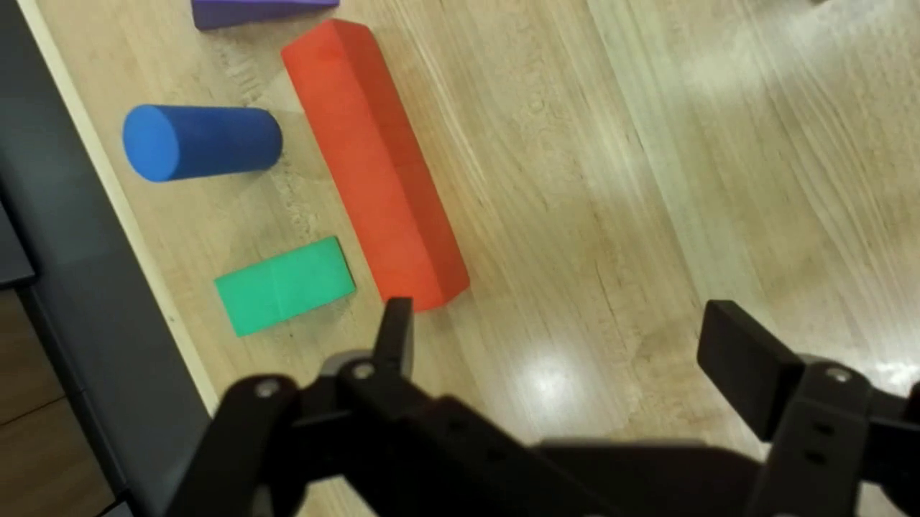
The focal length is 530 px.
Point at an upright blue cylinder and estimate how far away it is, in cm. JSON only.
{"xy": [202, 142], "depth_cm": 26.8}
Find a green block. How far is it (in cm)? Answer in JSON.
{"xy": [285, 286], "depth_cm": 31.4}
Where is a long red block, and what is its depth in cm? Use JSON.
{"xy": [374, 164], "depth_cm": 26.1}
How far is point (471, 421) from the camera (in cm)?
9.1
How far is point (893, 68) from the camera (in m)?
0.211
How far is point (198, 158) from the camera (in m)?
0.267
